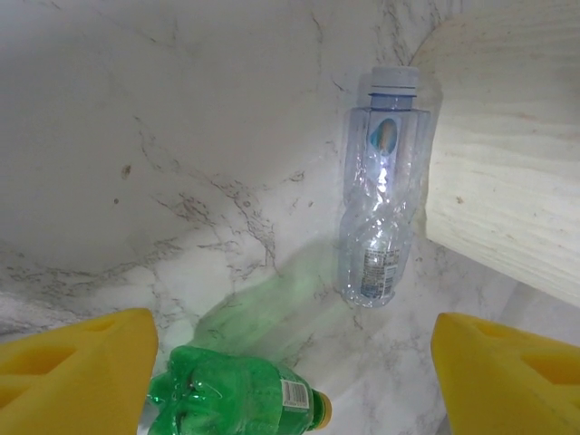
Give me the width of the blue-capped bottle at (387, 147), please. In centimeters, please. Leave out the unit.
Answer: 5.8
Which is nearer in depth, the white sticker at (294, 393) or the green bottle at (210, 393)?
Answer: green bottle
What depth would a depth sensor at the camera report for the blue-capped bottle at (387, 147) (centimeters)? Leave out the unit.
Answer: 24.3
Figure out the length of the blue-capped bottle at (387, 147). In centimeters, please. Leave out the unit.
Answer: 17.5
